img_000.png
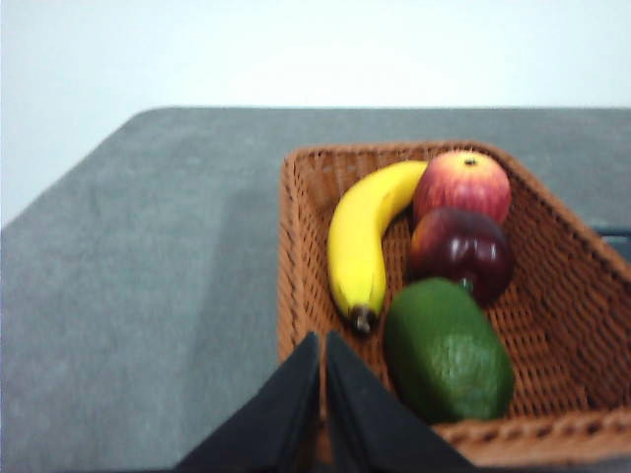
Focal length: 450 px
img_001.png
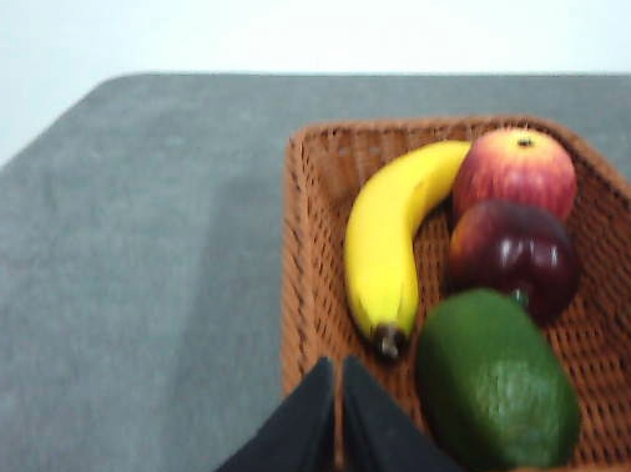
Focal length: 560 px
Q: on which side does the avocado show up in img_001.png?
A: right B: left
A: A
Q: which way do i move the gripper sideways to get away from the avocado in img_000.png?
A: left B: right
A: A
